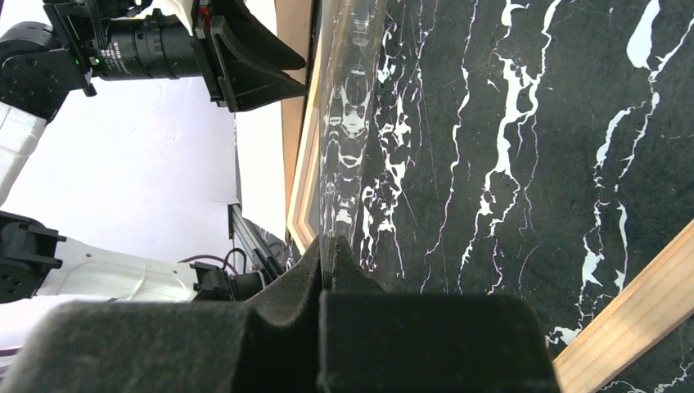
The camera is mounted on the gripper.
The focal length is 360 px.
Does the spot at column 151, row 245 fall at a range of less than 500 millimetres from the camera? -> No
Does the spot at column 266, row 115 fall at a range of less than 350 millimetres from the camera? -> No
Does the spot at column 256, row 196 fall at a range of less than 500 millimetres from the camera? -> No
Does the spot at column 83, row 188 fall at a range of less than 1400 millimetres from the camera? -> Yes
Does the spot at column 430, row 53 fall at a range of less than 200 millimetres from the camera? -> No
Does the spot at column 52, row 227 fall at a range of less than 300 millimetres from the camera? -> No
